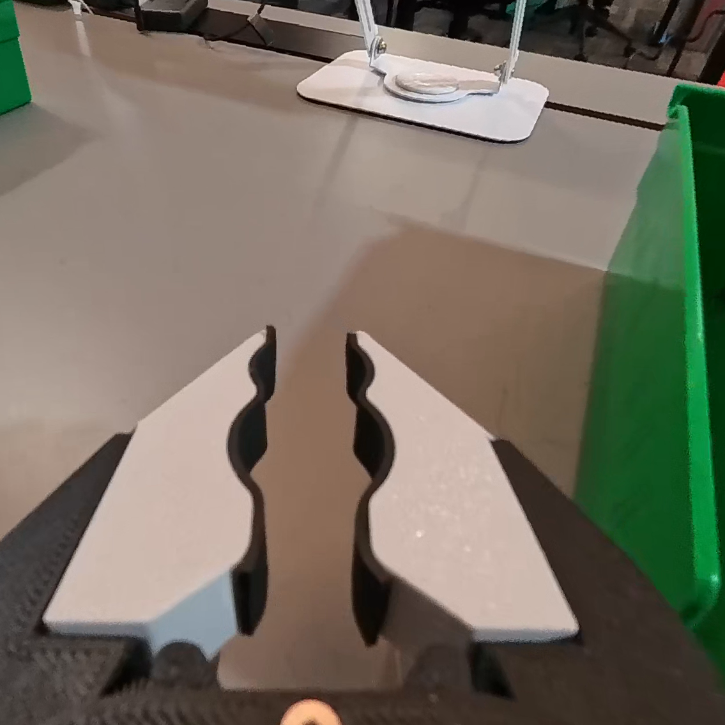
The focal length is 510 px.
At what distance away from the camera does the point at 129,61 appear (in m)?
0.54

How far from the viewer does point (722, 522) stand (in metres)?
0.22

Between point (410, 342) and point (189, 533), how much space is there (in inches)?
8.35

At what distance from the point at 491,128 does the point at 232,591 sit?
49.1 centimetres

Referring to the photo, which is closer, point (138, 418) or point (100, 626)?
point (100, 626)

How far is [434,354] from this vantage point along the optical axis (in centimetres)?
27.2

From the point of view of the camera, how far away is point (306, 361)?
0.846 ft

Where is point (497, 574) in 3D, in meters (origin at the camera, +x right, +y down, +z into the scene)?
(0.018, 0.029, 0.071)

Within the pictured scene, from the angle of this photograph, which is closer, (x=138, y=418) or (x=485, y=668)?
(x=485, y=668)

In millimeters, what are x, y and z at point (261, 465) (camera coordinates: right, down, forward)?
(-44, 44, 212)

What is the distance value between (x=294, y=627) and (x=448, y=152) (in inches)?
15.42

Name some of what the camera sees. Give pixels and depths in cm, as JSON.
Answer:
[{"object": "white stand", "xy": [424, 94], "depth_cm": 50.9}]

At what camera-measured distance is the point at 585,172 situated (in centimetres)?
44.0

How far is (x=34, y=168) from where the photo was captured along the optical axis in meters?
0.36

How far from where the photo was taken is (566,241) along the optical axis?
36.1 cm

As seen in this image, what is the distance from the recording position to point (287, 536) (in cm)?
19.2

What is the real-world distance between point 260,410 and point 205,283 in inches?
8.13
